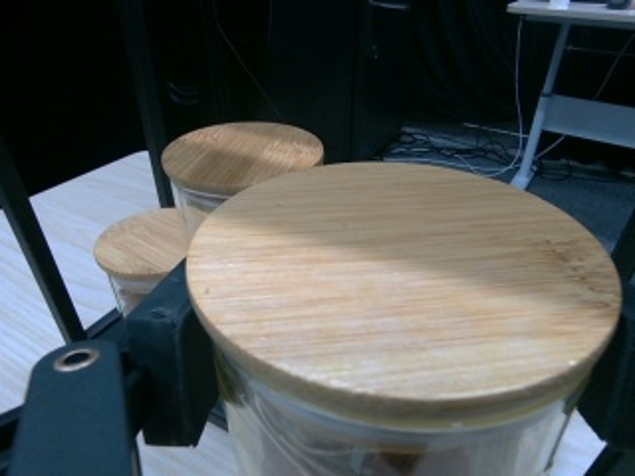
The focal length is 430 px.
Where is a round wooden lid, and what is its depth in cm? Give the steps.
Location: (405, 292)
Opposite edges: (188, 272), (616, 317)
Span in pixels = √((616 − 188)² + (317 − 272)²) = 430 px
True span ≈ 6.3 cm
Depth = focal length × true span / span in pixels = 430 × 6.3 / 430 = 6.3 cm
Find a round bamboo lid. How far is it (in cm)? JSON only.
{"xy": [141, 244], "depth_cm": 23.5}
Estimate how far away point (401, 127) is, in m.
2.226
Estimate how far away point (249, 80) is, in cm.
167.2
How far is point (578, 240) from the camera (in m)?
0.075
